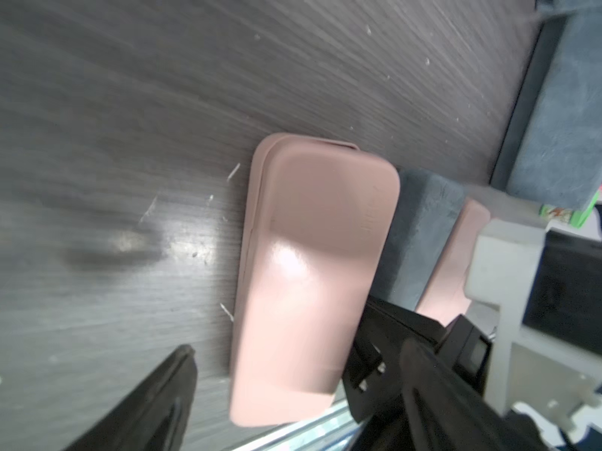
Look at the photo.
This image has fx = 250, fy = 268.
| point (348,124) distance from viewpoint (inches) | 6.0 |
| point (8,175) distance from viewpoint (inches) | 3.1 |
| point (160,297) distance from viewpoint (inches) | 4.9 |
